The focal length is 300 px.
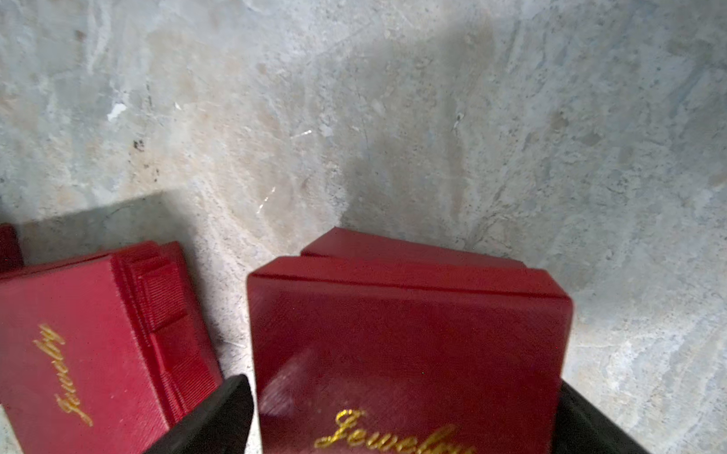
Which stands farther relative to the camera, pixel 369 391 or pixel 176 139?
pixel 176 139

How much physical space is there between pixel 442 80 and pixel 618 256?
0.311 feet

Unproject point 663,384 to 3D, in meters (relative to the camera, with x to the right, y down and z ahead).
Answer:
(0.125, 0.061, 0.116)

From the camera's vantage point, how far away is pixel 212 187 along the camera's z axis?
0.470 ft

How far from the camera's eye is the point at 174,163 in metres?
0.145

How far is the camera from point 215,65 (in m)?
0.132

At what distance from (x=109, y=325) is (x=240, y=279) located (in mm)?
48

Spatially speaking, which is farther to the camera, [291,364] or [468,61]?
[468,61]

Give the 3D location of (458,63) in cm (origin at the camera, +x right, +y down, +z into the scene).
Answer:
(3.7, -5.8, 11.1)

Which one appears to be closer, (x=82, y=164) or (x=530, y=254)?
(x=530, y=254)

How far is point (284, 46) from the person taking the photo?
0.124 m

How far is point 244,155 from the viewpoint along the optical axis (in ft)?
0.449

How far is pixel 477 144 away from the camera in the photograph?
115 millimetres

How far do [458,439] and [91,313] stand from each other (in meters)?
0.141

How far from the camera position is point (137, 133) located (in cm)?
14.6

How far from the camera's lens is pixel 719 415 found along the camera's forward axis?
0.113 meters

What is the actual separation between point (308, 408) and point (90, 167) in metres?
0.156

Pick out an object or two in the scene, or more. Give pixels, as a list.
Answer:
- red jewelry box (404, 328)
